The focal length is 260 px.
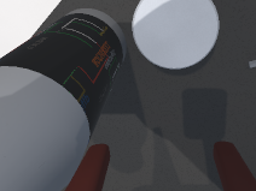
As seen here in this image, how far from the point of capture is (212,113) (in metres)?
0.200

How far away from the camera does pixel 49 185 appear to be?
3.19 inches

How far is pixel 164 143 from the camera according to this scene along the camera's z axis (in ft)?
0.732

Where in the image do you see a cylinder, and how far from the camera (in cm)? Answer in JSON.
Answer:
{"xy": [175, 23], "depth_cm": 14.3}

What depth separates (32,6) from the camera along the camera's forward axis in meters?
0.182

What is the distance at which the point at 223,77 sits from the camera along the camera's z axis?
0.183m
